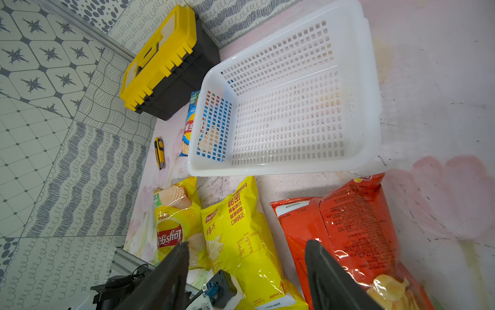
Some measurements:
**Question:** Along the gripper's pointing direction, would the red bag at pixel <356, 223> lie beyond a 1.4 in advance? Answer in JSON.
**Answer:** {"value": true}

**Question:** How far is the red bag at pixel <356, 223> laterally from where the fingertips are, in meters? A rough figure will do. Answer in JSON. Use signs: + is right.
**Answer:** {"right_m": 0.13}

